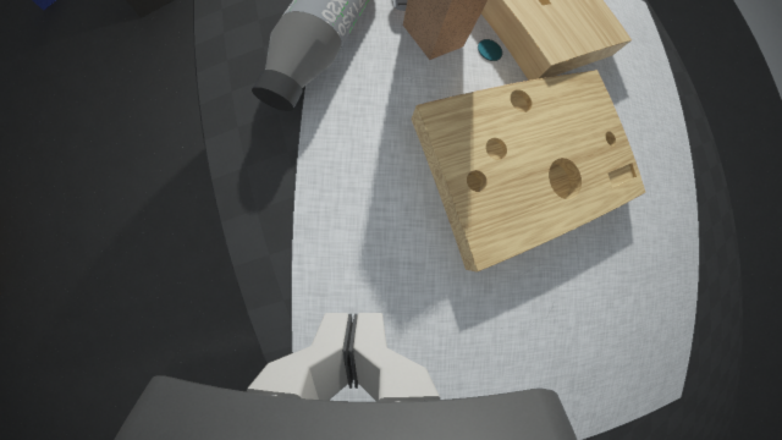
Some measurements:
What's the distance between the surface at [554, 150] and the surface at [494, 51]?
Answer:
0.095 meters
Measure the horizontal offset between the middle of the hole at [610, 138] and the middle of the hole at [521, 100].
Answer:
0.083 meters
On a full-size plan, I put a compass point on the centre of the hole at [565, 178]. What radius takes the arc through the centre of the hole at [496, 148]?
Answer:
0.055 meters
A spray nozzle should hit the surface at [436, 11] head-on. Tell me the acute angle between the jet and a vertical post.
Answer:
90 degrees
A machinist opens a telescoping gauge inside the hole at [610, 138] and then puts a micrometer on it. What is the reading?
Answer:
0.012 meters
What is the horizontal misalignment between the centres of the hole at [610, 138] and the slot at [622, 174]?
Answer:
0.029 meters
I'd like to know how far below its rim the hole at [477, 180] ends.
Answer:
0.012 meters
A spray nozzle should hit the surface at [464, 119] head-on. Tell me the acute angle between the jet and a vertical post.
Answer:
0 degrees
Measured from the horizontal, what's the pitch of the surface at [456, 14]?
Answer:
90 degrees
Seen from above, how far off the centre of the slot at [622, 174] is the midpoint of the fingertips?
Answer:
0.216 meters
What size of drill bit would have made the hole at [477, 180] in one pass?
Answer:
0.013 meters
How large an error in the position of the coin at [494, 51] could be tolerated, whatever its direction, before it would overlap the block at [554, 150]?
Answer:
0.031 meters
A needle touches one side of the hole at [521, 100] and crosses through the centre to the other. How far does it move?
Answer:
0.017 meters
